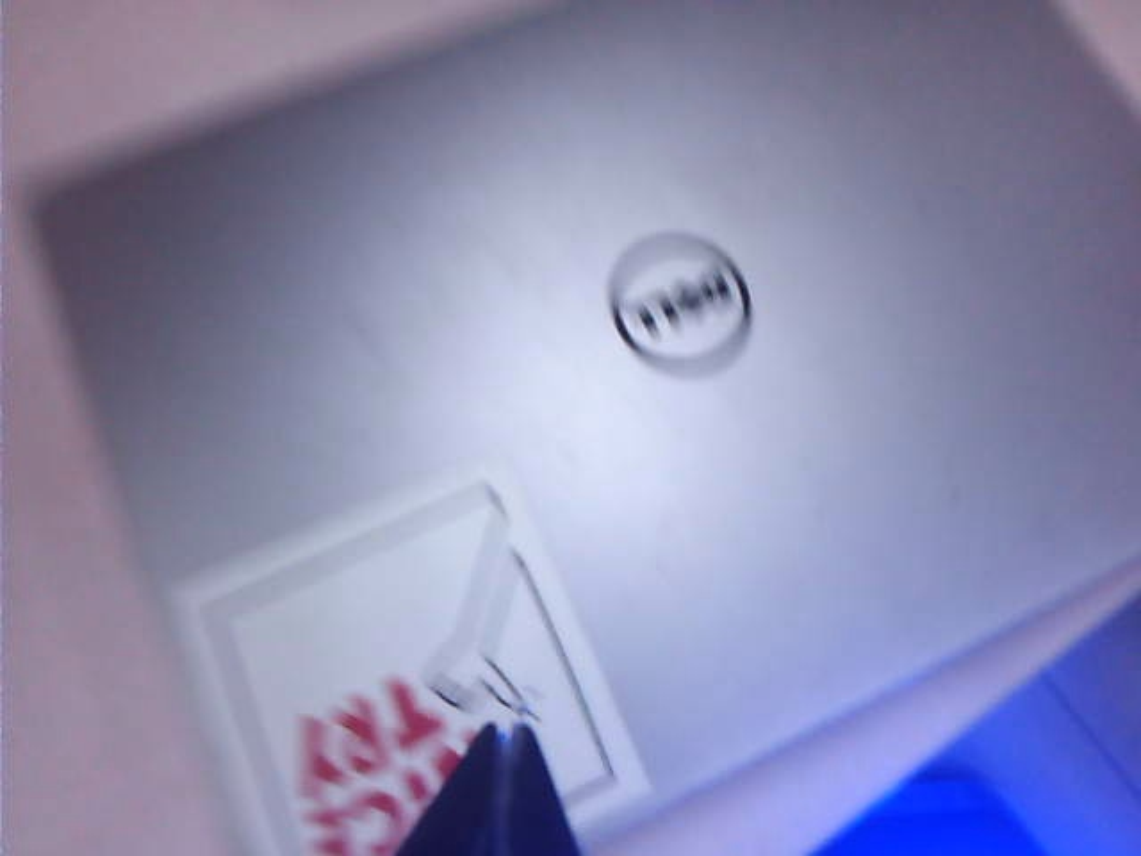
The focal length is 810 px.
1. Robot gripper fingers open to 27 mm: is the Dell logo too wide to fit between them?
Yep.
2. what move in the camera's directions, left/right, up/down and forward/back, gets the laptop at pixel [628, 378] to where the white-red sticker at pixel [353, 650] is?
Left: 69 mm, down: 68 mm, back: 21 mm.
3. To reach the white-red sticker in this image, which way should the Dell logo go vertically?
Down.
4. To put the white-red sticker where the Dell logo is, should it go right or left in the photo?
Right.
